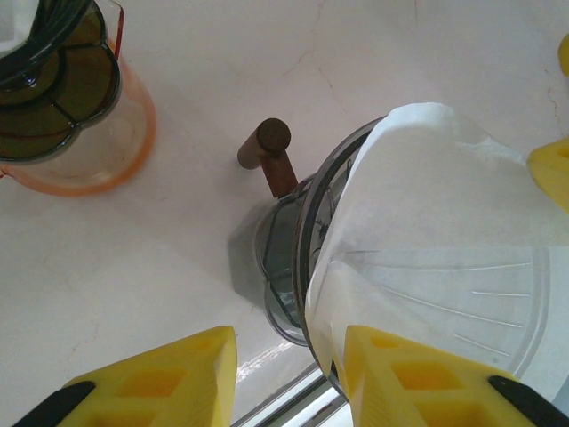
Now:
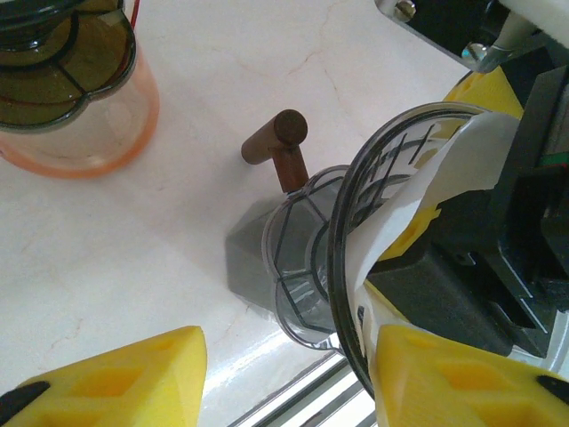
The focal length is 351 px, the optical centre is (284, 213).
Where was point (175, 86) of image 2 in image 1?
[172, 99]
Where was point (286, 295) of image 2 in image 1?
[275, 296]
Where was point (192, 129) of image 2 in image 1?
[190, 139]
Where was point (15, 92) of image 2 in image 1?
[14, 127]
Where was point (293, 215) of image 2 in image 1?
[279, 221]
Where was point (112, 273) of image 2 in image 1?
[123, 281]
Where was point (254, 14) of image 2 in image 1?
[245, 20]
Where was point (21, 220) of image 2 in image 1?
[39, 236]
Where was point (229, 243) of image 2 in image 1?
[231, 247]
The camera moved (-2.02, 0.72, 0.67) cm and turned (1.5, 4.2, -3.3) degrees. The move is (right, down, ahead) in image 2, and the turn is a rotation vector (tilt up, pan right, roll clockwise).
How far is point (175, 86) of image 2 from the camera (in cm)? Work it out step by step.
Match in image 1: (172, 99)
Lens distortion: small
With the camera's turn undone = (172, 99) rotated by (-1.5, -4.2, 3.3) degrees = (151, 99)
Shift in x = 151 - 175 = -24 px
Pixels from centre = 151 - 284 = -133 px
Depth = (focal length × move right - pixels from centre × move ahead) / shift = (351 × (-2.02) - (-133) × 0.67) / (-24) = (-709.02 - (-89.11)) / (-24) = -619.91 / (-24) = 25.8 cm
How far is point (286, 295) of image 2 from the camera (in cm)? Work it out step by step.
Match in image 1: (275, 296)
Lens distortion: small
With the camera's turn undone = (275, 296) rotated by (-1.5, -4.2, 3.3) degrees = (244, 305)
Shift in x = 244 - 286 = -42 px
Pixels from centre = 244 - 284 = -40 px
Depth = (focal length × move right - pixels from centre × move ahead) / shift = (351 × (-2.02) - (-40) × 0.67) / (-42) = (-709.02 - (-26.8)) / (-42) = -682.22 / (-42) = 16.2 cm
